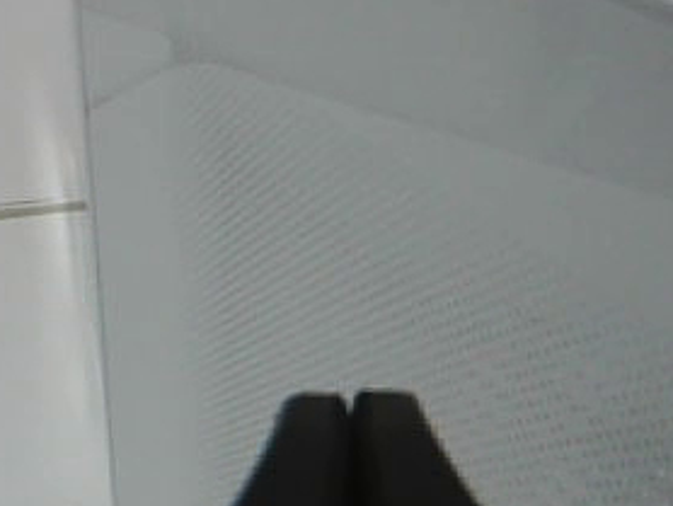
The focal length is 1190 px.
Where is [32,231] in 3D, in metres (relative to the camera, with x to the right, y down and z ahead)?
(-0.132, -0.010, 0.523)

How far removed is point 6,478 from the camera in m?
0.40

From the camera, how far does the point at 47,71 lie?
65.0 cm

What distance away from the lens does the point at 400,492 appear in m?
0.10

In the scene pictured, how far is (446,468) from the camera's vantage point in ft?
0.33

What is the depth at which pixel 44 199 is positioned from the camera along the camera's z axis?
0.55 m

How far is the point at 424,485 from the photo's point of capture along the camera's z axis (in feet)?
0.32

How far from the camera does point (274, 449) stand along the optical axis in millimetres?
104

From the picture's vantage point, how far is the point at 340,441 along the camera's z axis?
0.348 ft

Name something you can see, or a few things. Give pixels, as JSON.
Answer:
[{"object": "microwave door", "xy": [594, 277]}]

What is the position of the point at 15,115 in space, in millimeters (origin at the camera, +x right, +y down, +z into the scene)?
(-164, -71, 610)
